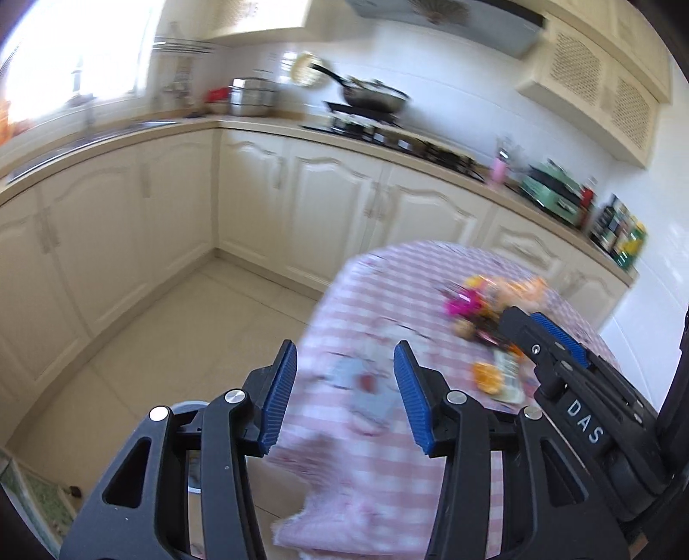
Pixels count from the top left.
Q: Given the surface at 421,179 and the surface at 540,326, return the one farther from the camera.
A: surface at 421,179
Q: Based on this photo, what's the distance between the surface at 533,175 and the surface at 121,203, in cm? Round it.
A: 171
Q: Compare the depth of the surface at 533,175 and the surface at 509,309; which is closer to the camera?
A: surface at 509,309
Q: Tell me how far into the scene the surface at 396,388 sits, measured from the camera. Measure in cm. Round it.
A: 22
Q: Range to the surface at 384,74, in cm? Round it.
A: 112
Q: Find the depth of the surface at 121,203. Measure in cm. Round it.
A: 69
